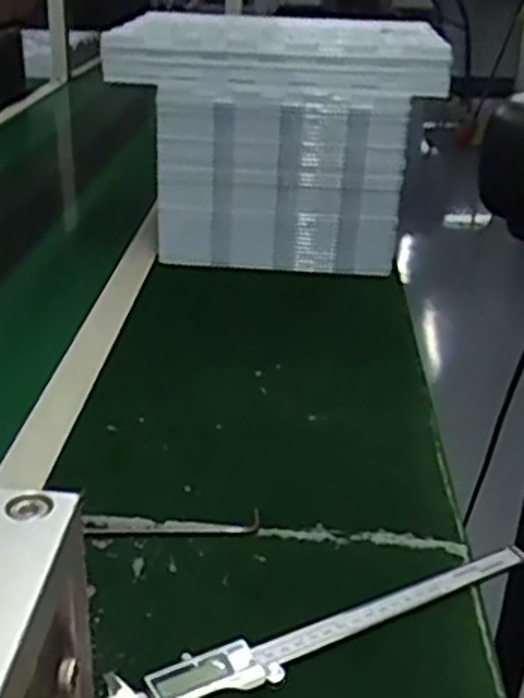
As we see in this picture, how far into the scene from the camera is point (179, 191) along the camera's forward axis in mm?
984

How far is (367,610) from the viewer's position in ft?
1.615

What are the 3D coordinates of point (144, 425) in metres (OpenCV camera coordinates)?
(-0.095, 0.062, 0.688)

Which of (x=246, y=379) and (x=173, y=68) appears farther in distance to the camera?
(x=173, y=68)

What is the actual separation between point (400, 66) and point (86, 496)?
0.564 m

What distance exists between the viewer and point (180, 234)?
3.304 ft

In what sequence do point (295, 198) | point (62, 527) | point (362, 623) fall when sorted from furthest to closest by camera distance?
point (295, 198) → point (362, 623) → point (62, 527)

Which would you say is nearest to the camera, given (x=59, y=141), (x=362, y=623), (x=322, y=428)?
(x=362, y=623)

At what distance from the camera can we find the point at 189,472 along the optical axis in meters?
0.628

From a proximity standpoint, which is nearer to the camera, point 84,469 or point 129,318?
point 84,469

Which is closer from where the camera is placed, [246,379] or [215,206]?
[246,379]

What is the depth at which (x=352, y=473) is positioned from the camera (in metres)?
0.636

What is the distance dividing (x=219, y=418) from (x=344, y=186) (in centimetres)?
36.8

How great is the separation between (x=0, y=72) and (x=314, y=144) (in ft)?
3.735

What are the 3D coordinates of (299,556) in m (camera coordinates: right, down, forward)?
(0.025, 0.135, 0.548)

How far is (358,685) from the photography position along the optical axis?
44.0 centimetres

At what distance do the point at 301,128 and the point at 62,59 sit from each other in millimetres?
1475

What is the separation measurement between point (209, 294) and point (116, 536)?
1.444 feet

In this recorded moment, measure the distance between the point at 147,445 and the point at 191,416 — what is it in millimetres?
66

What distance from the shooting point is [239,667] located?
437 millimetres

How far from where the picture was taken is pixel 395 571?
1.802ft

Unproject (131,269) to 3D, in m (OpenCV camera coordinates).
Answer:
(-0.158, -0.096, 1.035)

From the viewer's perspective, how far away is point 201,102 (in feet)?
3.110
